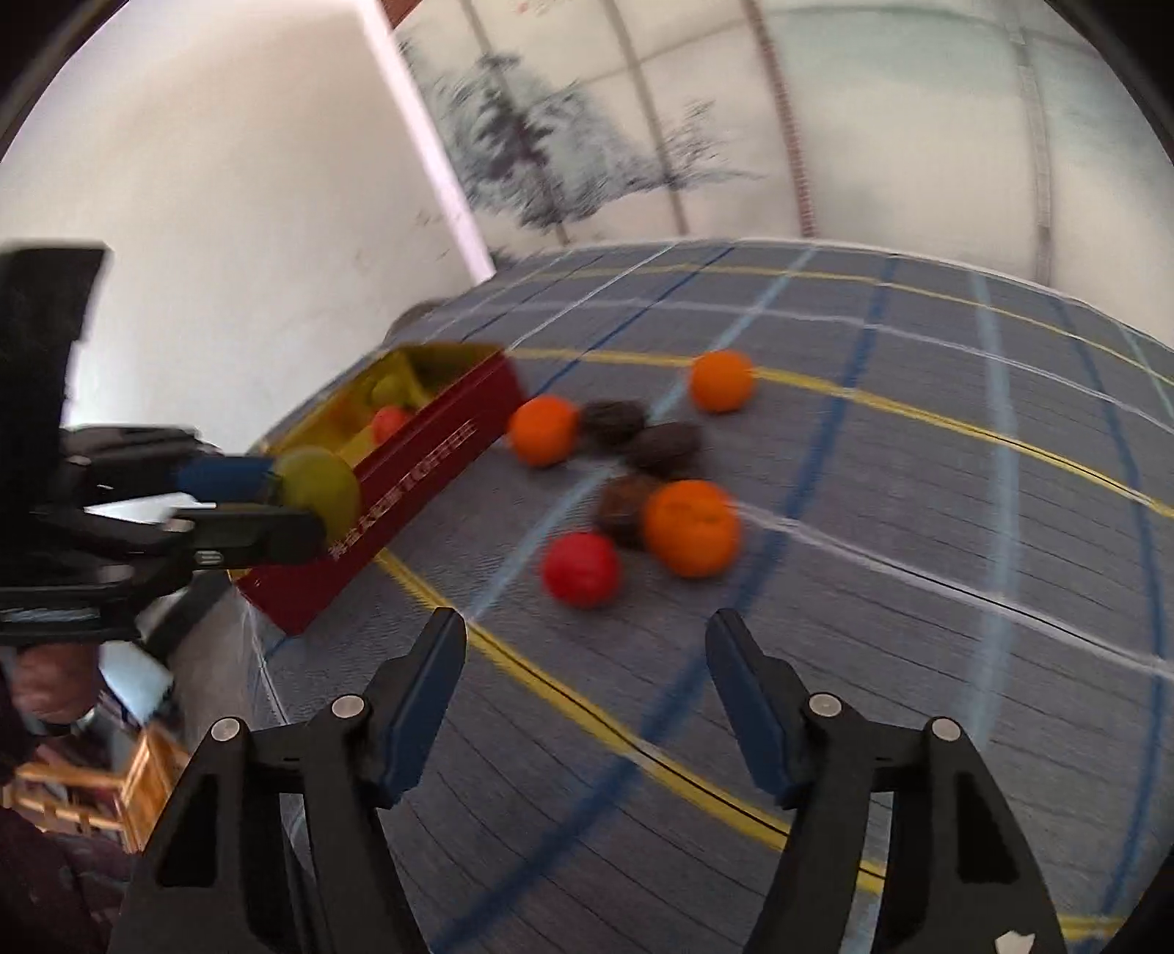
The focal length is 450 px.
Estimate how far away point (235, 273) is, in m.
1.13
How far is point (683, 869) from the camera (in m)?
0.10
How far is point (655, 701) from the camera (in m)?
0.14
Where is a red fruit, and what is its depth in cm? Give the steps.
Pixel: (581, 569)
Opposite edges: (539, 567), (620, 573)
Size in pixels = √((620 - 539)² + (573 - 567)²) = 81 px
Actual size ≈ 3.2 cm
Depth = focal length × actual size / size in pixels = 450 × 3.2 / 81 = 17.8 cm
